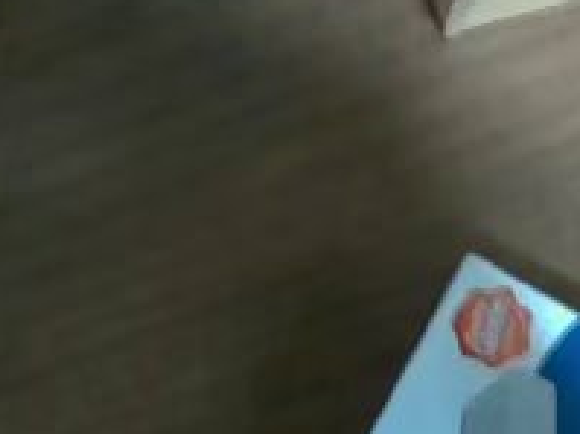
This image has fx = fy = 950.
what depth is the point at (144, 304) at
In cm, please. The depth is 12.1 centimeters.
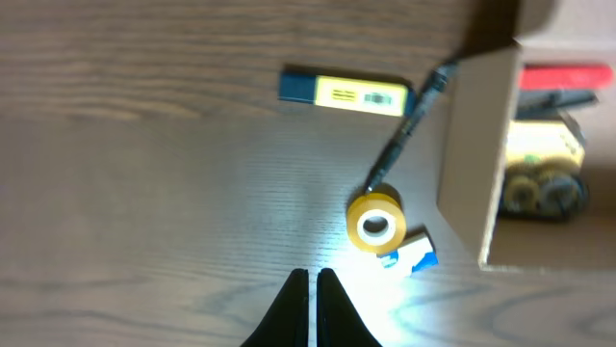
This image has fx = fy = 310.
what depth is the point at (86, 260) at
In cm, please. The depth is 35.5 centimeters.
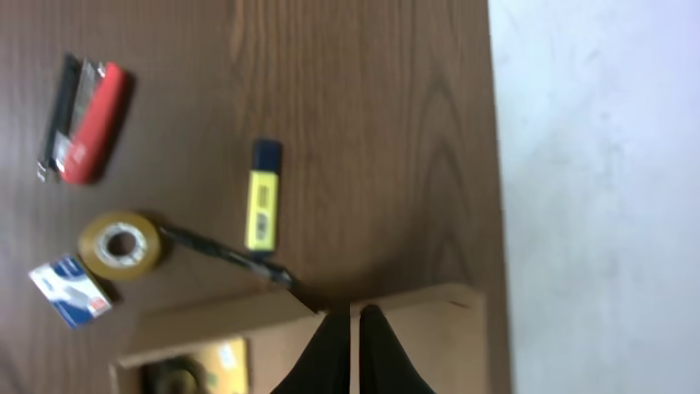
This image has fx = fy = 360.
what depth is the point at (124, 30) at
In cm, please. The depth is 30.8 centimeters.
